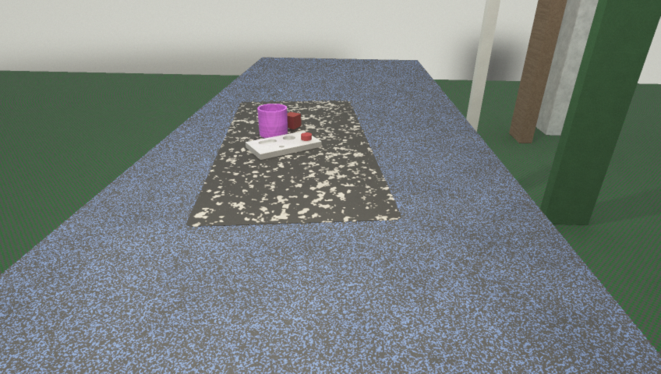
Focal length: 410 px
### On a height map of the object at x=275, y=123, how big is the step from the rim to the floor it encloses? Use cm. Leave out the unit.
4

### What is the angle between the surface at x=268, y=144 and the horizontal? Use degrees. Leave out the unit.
4

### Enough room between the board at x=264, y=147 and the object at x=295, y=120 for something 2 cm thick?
yes

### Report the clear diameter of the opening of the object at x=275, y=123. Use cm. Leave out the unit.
5

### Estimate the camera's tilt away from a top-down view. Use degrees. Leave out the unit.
63

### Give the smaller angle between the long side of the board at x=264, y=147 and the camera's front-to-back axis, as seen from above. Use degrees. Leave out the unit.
58

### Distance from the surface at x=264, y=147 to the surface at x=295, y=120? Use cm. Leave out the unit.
13

